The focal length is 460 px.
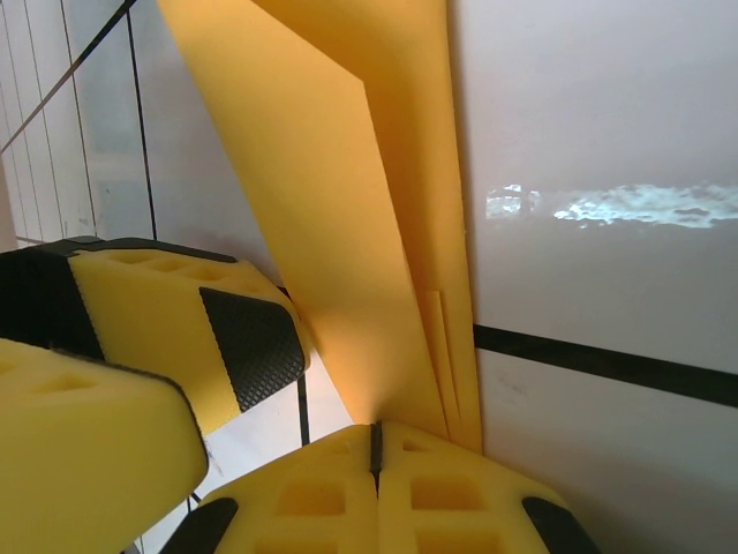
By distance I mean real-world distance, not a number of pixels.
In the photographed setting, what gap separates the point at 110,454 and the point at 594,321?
65 mm

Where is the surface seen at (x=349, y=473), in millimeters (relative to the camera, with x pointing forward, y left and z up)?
(70, 3, -30)

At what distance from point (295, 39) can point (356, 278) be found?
0.04 meters

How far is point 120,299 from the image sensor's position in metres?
0.10

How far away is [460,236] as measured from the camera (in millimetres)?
73

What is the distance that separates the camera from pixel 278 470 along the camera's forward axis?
0.07 m

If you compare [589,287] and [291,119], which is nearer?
[589,287]

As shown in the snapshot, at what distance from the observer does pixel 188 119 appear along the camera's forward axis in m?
0.15

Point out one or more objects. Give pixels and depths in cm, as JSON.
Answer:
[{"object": "layered paper", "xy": [369, 231], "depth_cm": 7.8}]

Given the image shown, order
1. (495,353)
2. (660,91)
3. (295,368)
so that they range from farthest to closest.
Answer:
(295,368) → (495,353) → (660,91)

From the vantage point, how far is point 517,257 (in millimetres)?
69

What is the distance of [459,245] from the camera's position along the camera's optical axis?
0.242 ft

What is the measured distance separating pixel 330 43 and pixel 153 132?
4.73 inches

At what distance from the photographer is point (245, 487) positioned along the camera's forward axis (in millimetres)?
66

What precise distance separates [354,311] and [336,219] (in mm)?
18

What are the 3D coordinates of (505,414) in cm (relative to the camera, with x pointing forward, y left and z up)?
(7.5, -2.3, -2.2)

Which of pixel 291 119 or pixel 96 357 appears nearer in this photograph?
pixel 291 119

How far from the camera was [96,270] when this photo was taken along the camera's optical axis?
105mm
